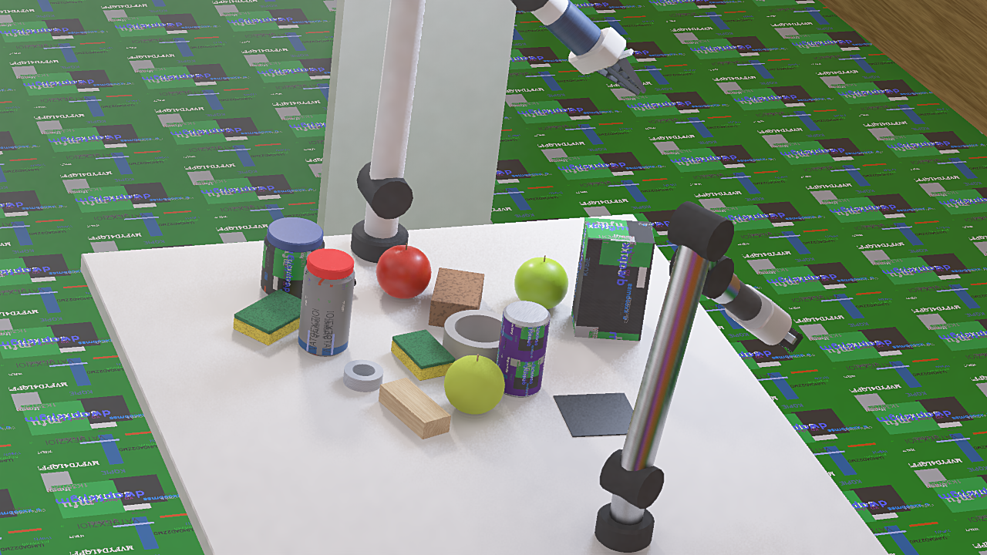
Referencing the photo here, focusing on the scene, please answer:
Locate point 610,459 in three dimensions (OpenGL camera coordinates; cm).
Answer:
(15.0, -23.3, -388.8)

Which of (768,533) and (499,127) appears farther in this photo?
(499,127)

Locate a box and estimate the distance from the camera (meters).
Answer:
[455,294], 4.358 meters

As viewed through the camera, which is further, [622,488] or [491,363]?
[491,363]

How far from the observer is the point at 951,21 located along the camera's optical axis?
23.780 ft

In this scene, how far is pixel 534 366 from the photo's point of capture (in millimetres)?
4190

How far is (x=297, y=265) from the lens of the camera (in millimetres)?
4336

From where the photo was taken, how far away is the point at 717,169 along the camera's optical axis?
22.583 ft

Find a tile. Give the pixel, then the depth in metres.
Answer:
(595, 414), 4.193 metres

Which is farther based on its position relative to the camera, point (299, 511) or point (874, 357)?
point (874, 357)

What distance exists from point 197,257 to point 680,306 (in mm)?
948

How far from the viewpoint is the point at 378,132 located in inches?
173.97

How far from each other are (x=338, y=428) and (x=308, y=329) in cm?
19.8

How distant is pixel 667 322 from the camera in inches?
149.59

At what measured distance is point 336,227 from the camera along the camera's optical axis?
6132 millimetres

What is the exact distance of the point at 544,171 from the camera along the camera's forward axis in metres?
6.782

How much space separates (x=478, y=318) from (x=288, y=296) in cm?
27.6

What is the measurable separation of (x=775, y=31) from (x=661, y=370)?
3.856 metres

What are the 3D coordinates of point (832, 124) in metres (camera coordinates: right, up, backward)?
(0.800, 0.361, -7.149)
